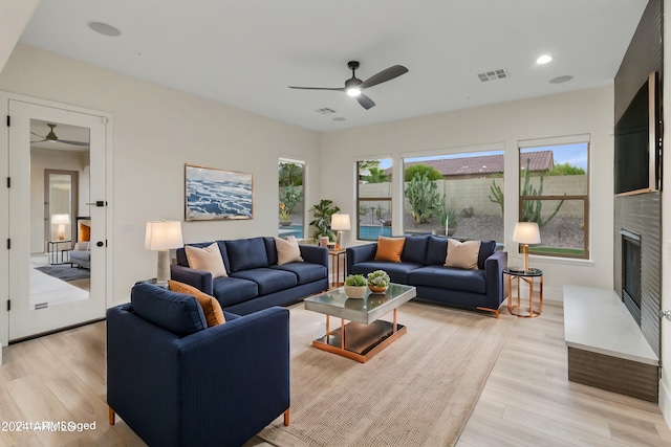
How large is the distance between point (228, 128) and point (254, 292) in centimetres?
281

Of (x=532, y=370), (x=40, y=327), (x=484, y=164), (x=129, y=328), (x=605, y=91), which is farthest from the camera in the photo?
(x=484, y=164)

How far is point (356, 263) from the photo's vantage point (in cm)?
522

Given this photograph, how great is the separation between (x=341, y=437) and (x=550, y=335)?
2.69 m

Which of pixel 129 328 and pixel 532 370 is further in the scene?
pixel 532 370

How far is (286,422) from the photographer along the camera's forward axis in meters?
2.11

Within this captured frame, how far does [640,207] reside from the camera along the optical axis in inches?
118

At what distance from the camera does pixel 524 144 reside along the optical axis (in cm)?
510

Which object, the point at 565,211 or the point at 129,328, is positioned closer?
the point at 129,328

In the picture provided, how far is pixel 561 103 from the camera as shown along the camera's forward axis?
4797 millimetres

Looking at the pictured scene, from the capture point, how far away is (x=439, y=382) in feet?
8.64

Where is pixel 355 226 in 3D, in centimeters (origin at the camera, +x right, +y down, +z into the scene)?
(42, 6, 695)

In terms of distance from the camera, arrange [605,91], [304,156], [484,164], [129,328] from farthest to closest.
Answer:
[304,156] > [484,164] > [605,91] > [129,328]

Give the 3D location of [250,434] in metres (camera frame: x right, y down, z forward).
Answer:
(-0.46, 1.15, 1.86)

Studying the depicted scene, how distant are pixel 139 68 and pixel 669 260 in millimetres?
5222

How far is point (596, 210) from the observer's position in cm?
462

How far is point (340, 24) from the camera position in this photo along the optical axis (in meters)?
3.05

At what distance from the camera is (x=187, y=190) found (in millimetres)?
4848

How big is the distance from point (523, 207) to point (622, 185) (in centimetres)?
157

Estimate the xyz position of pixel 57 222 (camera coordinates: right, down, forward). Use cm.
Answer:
(-303, -1, 372)

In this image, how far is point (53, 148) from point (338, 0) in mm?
3314

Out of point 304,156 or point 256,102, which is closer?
point 256,102

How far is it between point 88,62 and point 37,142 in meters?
1.06
